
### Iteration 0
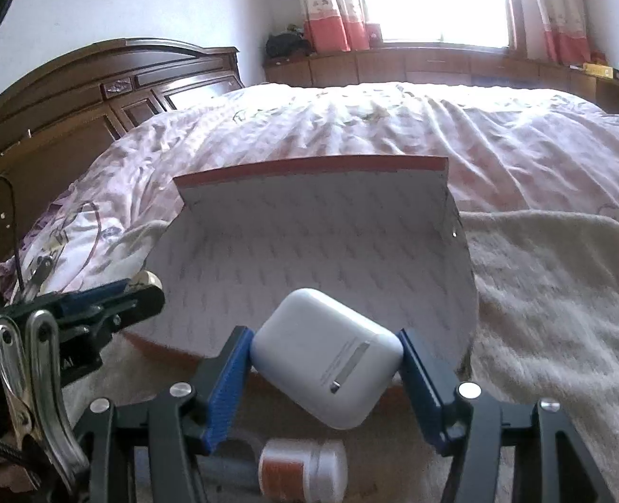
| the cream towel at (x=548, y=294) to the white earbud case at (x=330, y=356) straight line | 0.215 meters |
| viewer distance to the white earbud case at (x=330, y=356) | 0.099 meters |
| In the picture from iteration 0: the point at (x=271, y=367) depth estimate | 0.103 meters |

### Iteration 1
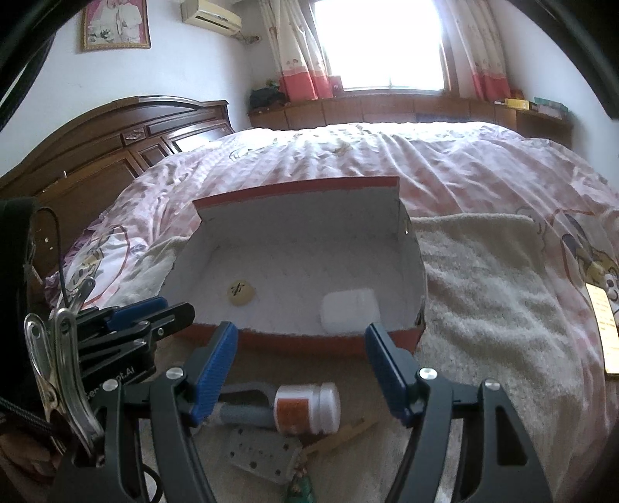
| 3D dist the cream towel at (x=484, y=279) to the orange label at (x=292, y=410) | 0.240 meters |
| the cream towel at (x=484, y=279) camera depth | 0.209 meters |
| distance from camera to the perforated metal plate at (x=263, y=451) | 0.141 meters |
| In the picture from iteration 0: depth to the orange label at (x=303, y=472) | 0.117 meters |
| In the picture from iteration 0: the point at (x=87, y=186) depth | 0.537 meters |
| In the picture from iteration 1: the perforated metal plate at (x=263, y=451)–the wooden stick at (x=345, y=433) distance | 0.065 meters |
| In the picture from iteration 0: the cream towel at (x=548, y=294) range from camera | 0.185 meters |
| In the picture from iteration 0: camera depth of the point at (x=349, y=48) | 2.007 meters |
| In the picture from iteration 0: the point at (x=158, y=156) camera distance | 0.647 meters |
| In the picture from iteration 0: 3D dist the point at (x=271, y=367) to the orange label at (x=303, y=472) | 0.072 meters |
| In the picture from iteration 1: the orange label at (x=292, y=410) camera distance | 0.142 meters |
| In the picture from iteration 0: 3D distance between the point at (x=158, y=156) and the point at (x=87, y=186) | 0.202 meters |
